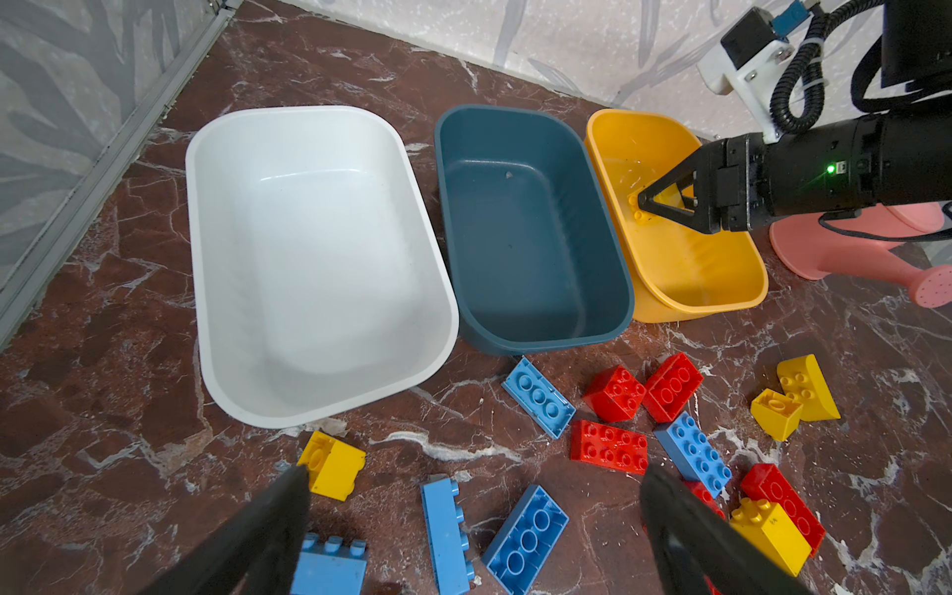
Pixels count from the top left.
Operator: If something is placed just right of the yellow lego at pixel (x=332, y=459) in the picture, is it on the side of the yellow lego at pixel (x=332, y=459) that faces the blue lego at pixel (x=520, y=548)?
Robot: Yes.
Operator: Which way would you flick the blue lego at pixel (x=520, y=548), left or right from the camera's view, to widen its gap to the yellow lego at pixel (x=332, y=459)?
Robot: Right.
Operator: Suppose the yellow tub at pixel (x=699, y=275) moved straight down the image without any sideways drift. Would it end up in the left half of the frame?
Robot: No.
